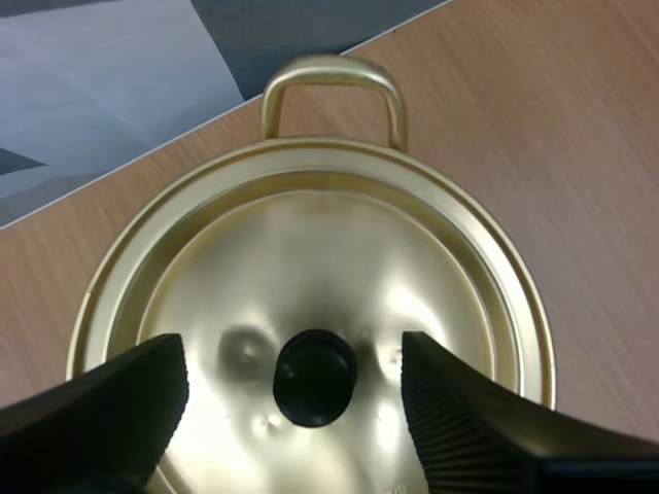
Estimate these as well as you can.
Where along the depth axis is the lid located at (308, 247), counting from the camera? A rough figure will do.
157 mm
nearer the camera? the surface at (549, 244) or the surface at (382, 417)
the surface at (382, 417)
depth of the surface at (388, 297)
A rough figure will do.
152 mm
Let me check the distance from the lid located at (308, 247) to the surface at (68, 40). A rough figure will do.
136 mm
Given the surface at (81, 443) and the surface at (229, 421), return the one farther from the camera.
the surface at (229, 421)
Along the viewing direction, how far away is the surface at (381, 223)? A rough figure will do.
157 mm
